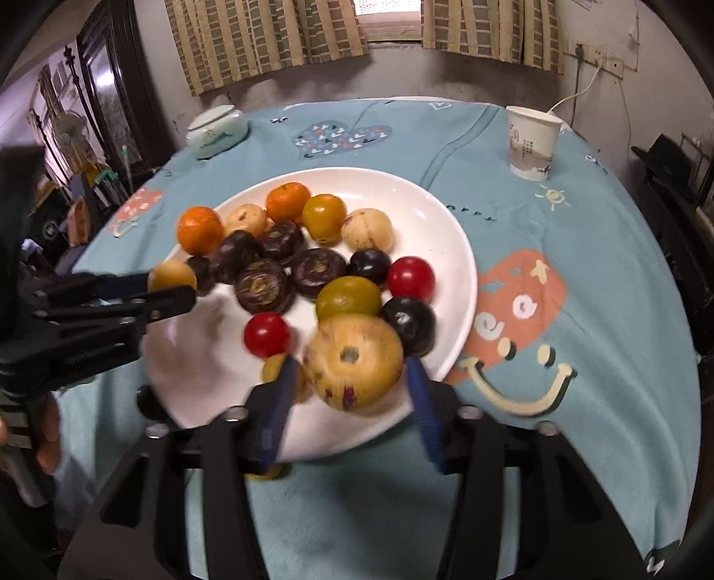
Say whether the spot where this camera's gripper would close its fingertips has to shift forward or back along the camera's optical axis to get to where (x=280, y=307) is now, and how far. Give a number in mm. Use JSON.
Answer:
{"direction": "forward", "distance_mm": 56}

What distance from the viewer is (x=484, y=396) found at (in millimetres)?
136

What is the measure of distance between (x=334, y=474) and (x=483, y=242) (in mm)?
206

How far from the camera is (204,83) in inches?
33.49

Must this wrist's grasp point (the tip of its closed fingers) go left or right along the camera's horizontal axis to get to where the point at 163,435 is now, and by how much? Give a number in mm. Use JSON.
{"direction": "left", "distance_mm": 57}

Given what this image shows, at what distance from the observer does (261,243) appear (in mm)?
212

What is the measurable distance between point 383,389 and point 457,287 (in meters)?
0.087

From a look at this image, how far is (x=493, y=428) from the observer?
0.067m

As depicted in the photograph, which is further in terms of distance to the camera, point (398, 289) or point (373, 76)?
point (373, 76)

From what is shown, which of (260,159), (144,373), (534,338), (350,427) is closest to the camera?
(350,427)

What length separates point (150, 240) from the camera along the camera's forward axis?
30.0 cm

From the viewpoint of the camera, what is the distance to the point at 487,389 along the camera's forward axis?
139mm

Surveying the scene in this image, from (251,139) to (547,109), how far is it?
99.3 centimetres

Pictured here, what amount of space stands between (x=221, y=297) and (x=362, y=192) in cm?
15.8

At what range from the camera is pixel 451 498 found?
0.108 m

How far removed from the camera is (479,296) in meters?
0.183

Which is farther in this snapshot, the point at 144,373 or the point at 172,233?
the point at 172,233

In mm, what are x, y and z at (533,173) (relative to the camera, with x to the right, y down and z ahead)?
(212, -139, 250)

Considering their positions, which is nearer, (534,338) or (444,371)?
(444,371)

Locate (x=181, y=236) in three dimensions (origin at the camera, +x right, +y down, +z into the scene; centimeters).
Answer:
(-15.0, -4.8, 20.3)

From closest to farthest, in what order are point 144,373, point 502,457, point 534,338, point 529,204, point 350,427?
point 502,457
point 350,427
point 534,338
point 144,373
point 529,204

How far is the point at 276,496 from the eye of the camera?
0.123m

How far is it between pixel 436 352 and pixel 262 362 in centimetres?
11.2

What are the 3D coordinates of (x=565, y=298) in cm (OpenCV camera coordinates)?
(14.6, 0.5, 14.8)

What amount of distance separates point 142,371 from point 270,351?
145mm

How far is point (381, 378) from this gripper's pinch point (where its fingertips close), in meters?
0.026

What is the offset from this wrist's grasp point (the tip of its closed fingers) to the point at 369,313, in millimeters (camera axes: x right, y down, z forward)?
(8, -24, 21)
